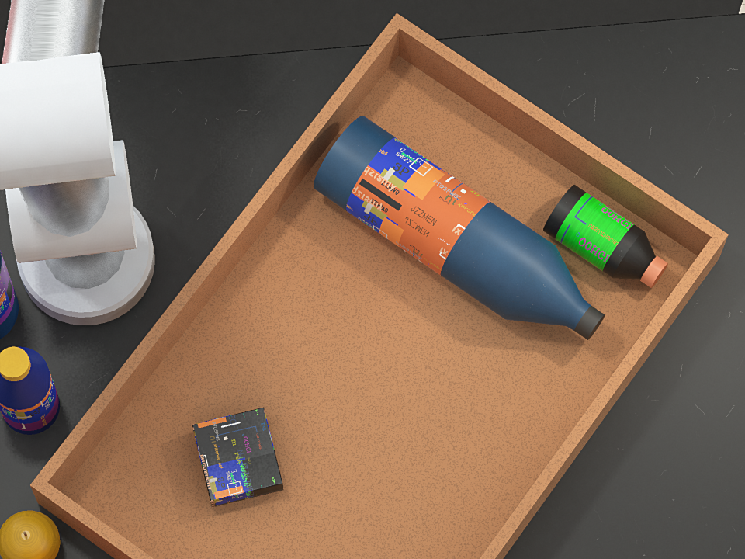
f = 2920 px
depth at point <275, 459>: 2.83 meters
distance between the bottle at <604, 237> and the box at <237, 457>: 0.42 meters
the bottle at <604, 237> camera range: 2.87 meters
